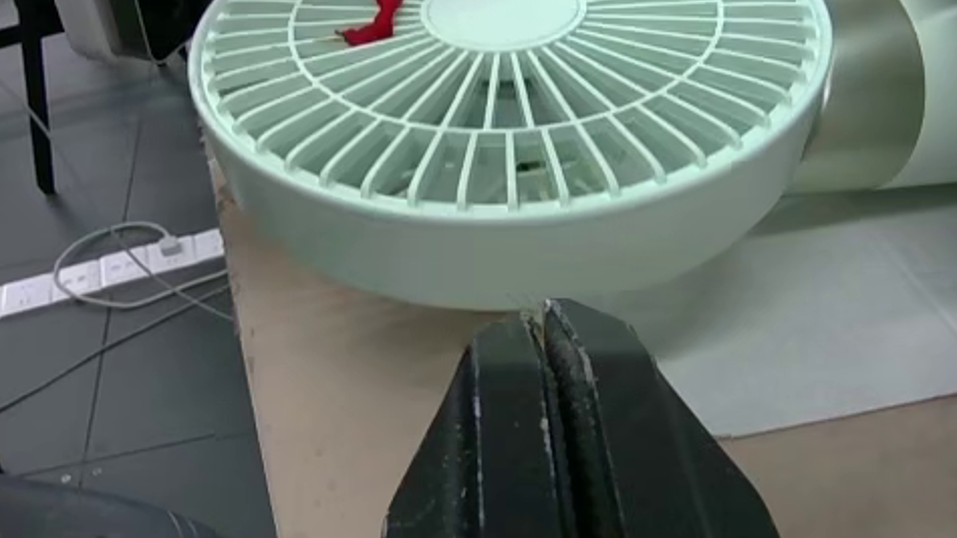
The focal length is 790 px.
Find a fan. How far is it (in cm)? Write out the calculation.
Pixel: (583, 111)
Endpoints: (212, 144), (830, 49)
Size in the image = √((830 − 212)² + (144 − 49)²) = 625 px
Physical size ≈ 12.9 cm
Distance = focal length × physical size ÷ size in the image = 790 × 12.9 ÷ 625 = 16.3 cm
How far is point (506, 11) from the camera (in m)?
0.187
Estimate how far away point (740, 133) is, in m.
0.150
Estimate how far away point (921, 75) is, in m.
0.200
